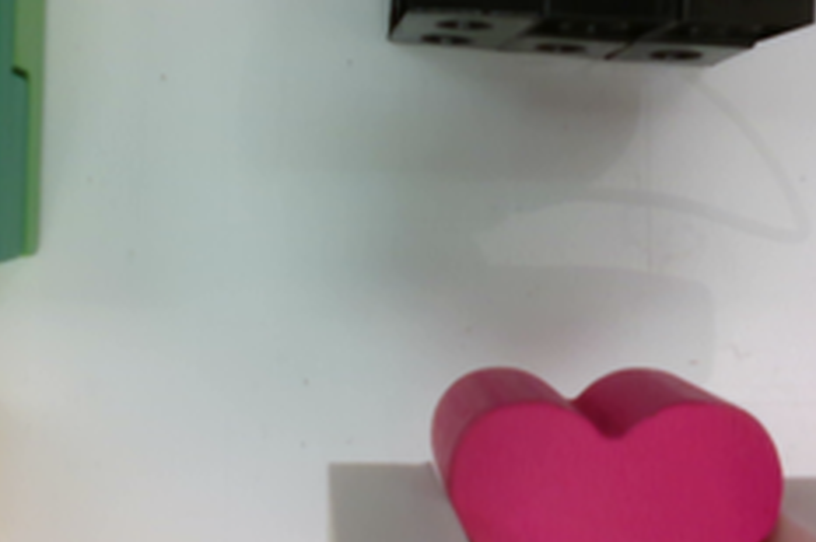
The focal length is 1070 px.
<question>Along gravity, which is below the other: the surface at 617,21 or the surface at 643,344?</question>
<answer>the surface at 643,344</answer>
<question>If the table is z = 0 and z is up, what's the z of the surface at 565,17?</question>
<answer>3.7 cm</answer>
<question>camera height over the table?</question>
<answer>18.9 cm</answer>
